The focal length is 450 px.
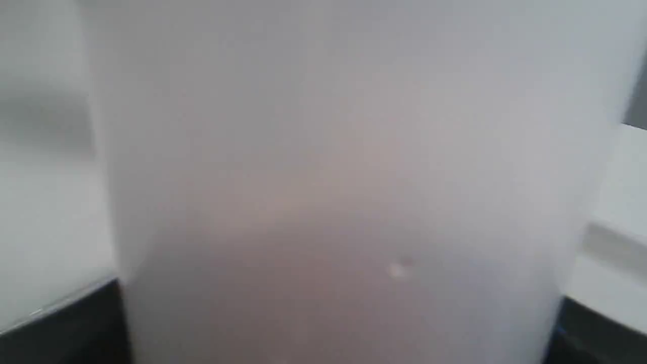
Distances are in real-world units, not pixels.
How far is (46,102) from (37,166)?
91 millimetres

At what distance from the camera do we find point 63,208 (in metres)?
0.210

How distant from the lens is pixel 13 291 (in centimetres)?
16.6

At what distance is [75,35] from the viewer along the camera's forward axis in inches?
17.62

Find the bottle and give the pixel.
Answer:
[334, 177]

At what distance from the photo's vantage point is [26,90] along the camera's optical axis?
32.6 cm

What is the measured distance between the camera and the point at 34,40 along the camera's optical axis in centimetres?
42.2

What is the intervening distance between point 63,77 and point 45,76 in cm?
1.4

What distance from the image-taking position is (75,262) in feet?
0.594

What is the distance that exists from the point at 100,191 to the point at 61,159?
44 millimetres

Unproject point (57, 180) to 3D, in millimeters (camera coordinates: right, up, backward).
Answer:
(-135, -5, -230)

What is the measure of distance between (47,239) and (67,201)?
0.028 metres

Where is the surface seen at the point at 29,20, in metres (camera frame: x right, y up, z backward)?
(-0.313, 0.160, -0.481)

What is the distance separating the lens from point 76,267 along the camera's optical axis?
17.9 centimetres

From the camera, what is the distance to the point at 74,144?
0.263 m
